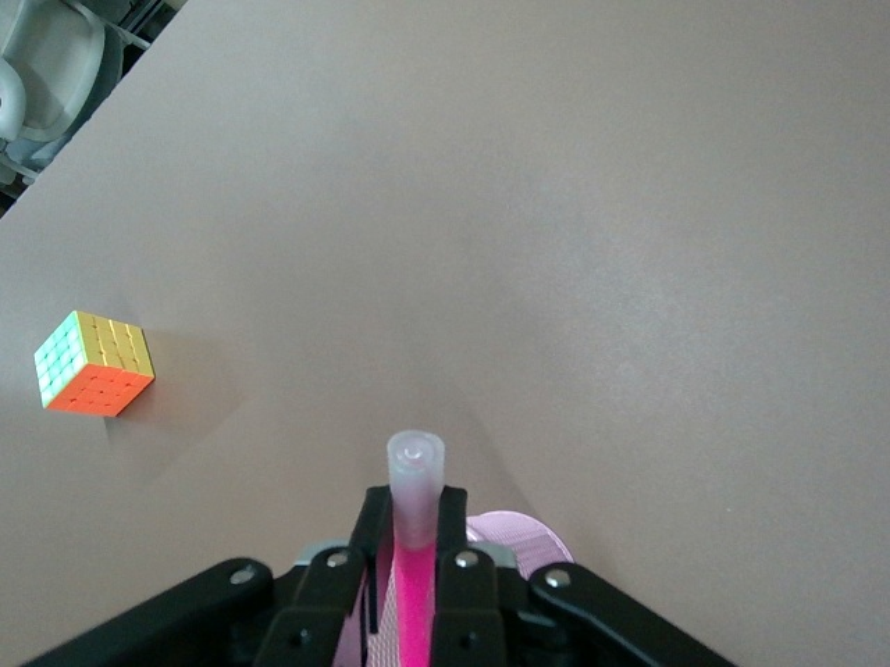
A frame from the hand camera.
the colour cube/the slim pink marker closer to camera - the slim pink marker
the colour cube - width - 9.4 centimetres
